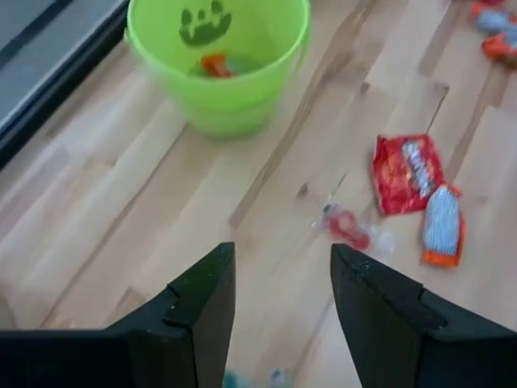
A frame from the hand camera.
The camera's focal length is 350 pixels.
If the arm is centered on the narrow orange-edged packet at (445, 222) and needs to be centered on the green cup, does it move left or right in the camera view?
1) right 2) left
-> 2) left
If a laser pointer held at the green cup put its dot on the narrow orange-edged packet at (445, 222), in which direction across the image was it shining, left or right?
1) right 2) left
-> 1) right
